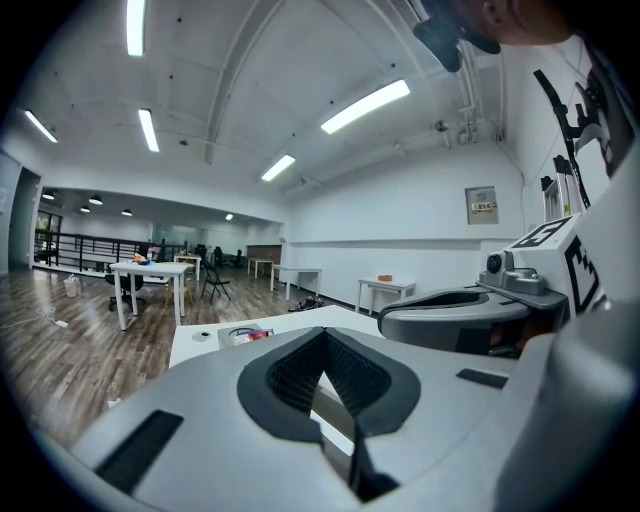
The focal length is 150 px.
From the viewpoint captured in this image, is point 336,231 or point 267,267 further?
point 267,267

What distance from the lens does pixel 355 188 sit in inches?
124.79

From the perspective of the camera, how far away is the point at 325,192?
151.80 inches

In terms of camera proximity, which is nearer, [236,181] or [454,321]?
[454,321]

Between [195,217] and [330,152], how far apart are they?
5234 mm

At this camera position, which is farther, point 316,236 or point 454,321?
point 316,236

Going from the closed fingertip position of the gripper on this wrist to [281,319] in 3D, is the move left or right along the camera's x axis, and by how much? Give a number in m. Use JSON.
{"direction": "left", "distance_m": 0.189}

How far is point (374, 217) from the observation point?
283.0cm

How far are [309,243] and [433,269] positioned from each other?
3148mm

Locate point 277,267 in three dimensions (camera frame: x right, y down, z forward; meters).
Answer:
(-1.145, 0.332, 3.745)

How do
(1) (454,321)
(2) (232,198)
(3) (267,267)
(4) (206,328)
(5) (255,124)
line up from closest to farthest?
(1) (454,321) → (4) (206,328) → (5) (255,124) → (2) (232,198) → (3) (267,267)

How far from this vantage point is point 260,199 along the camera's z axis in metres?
4.372

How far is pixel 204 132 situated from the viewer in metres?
2.219

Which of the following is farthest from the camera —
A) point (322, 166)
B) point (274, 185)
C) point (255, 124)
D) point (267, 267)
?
point (267, 267)

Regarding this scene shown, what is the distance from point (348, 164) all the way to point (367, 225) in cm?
142.3

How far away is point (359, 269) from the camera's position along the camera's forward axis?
3.094 metres

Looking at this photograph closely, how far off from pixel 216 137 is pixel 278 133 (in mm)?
1422

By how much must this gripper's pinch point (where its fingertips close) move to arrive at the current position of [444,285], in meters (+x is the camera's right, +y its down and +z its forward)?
(1.853, 0.423, 1.820)

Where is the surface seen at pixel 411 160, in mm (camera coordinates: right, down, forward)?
(1605, -1703, 2253)

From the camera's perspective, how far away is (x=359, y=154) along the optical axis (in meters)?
2.614

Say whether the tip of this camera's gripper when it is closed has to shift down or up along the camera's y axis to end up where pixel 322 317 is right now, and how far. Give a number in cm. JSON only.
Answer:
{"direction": "down", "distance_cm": 25.1}

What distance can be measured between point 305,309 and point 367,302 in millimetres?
1223

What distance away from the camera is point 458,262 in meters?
1.801

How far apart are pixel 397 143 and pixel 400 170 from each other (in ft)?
1.799

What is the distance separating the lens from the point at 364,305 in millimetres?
2915

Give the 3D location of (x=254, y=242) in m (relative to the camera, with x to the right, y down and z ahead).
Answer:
(-2.770, -0.487, 5.845)

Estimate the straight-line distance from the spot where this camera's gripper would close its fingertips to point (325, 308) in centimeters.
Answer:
77.1
